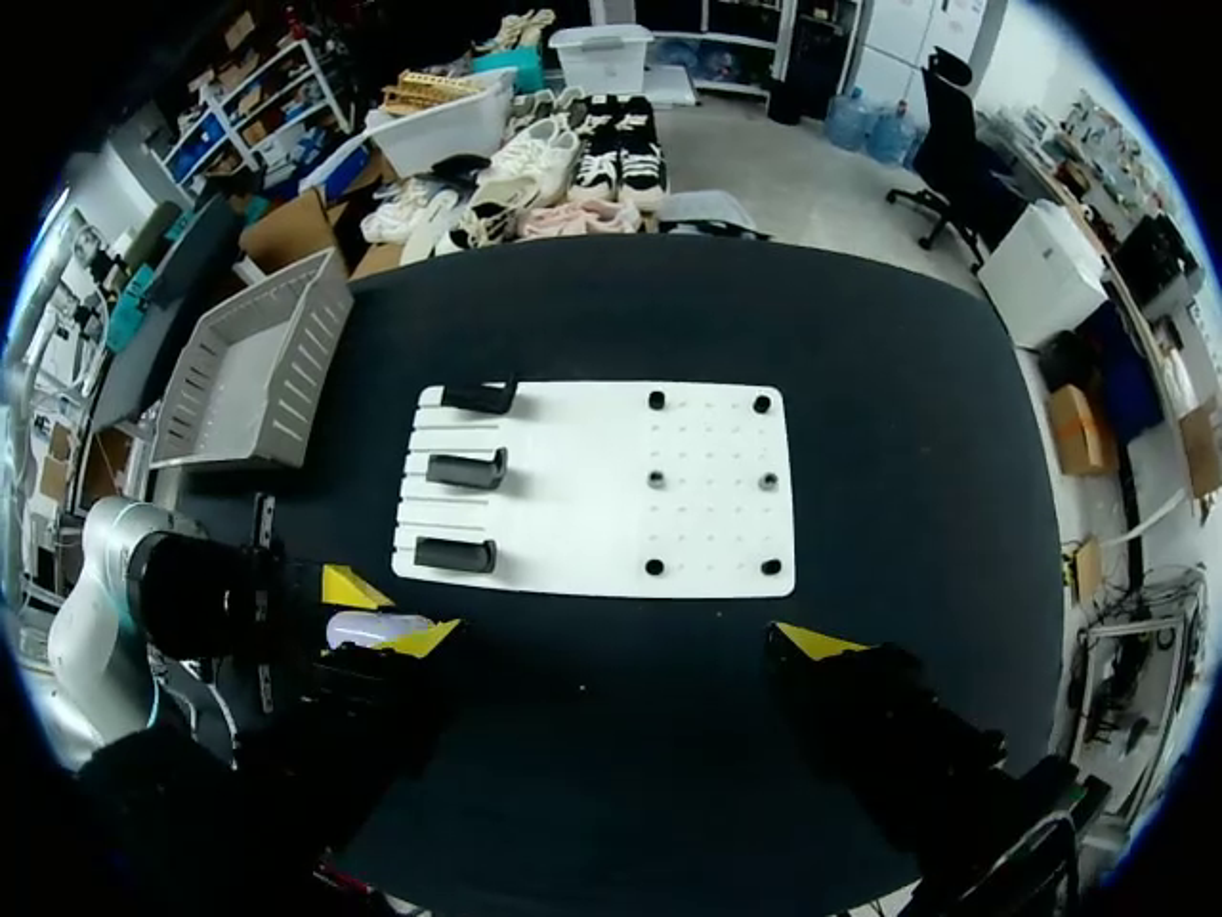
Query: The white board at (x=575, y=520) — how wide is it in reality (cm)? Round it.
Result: 16 centimeters.
